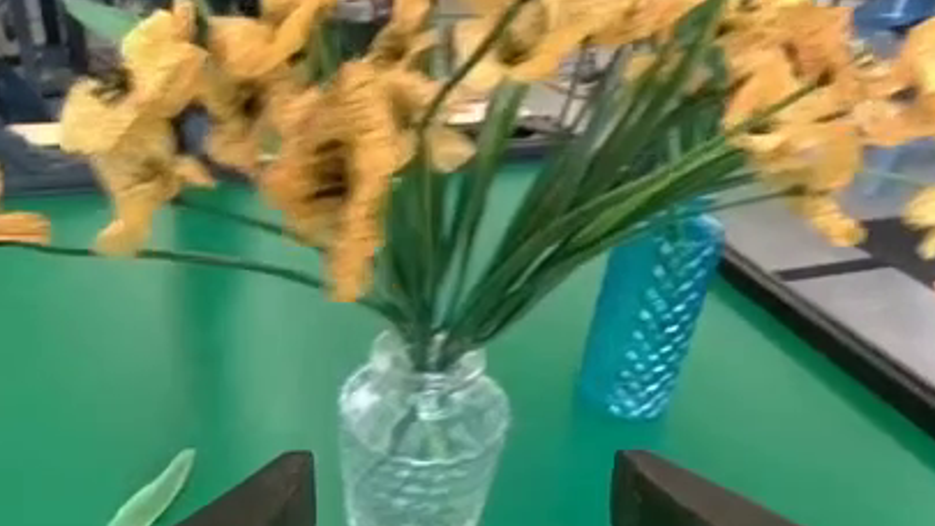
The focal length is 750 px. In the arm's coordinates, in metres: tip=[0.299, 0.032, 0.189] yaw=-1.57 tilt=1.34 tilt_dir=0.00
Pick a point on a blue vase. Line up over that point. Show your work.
Blue vase: at (661, 266)
Where the gripper would land: below the image
Offset right in the image ≈ 0.130 m
Offset up in the image ≈ 0.267 m
Image right, in the arm's axes = (cos(yaw), sin(yaw)) = (cos(-1.57), sin(-1.57)) = (0.001, -1.000)
Image up, in the arm's axes = (-sin(yaw), cos(yaw)) = (1.000, 0.001)
Move = offset right · image right + offset up · image up = 0.130 · (0.001, -1.000) + 0.267 · (1.000, 0.001) = (0.267, -0.130) m
New position = tip + move = (0.299, 0.032) + (0.267, -0.130) = (0.566, -0.098) m
Distance to move = √(0.267² + (-0.130)²) = 0.297 m
Lined up already (within 0.02 m)? 0.297 ≥ 0.02, so no
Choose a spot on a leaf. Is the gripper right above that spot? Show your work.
Leaf: at (148, 504)
Where the gripper would land: below the image
Offset right in the image ≈ -0.126 m
Offset up in the image ≈ 0.186 m
Image right, in the arm's axes = (cos(yaw), sin(yaw)) = (cos(-1.57), sin(-1.57)) = (0.001, -1.000)
Image up, in the arm's axes = (-sin(yaw), cos(yaw)) = (1.000, 0.001)
Move = offset right · image right + offset up · image up = -0.126 · (0.001, -1.000) + 0.186 · (1.000, 0.001) = (0.186, 0.126) m
New position = tip + move = (0.299, 0.032) + (0.186, 0.126) = (0.485, 0.158) m
Distance to move = √(0.186² + 0.126²) = 0.225 m
Lined up (within 0.02 m)? 0.225 ≥ 0.02, so no
